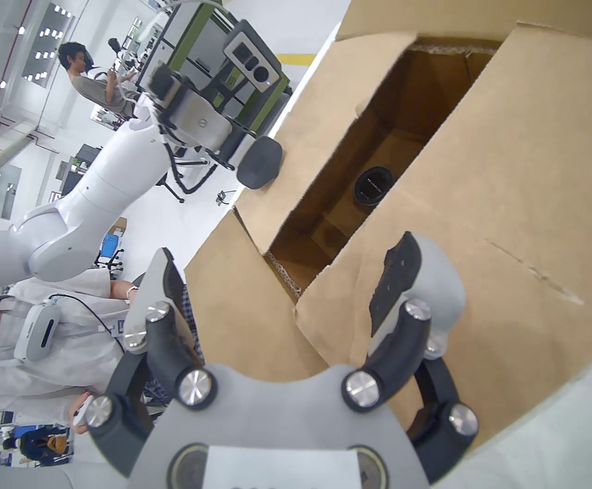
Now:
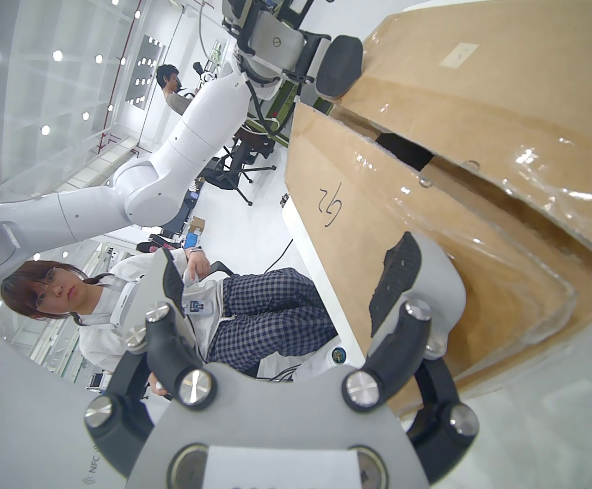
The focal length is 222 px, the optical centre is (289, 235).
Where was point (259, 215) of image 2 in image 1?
[193, 213]
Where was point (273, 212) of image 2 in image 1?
[208, 210]
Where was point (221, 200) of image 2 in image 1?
[146, 197]
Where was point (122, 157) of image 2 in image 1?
[17, 143]
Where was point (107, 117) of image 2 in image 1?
[1, 96]
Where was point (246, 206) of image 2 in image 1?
[177, 203]
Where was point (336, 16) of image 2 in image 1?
[272, 9]
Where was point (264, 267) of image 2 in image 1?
hidden
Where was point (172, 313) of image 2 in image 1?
on the gripper
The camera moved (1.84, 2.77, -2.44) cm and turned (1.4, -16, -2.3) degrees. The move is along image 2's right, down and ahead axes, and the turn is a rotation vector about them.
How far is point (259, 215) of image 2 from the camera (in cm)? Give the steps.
In image 1: (193, 213)
Lens distortion: small
With the camera's turn undone = (193, 213) rotated by (-1.4, 16, 2.3) degrees = (261, 218)
Parallax in y = 218 − 215 = 3 px, too small to triangulate
Depth by eye ≈ 234.5 cm
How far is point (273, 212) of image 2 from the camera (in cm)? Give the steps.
In image 1: (208, 210)
Lens distortion: small
With the camera's turn undone = (208, 210) rotated by (-1.4, 16, 2.3) degrees = (274, 215)
Parallax in y = 215 − 212 = 3 px, too small to triangulate
Depth by eye ≈ 209.1 cm
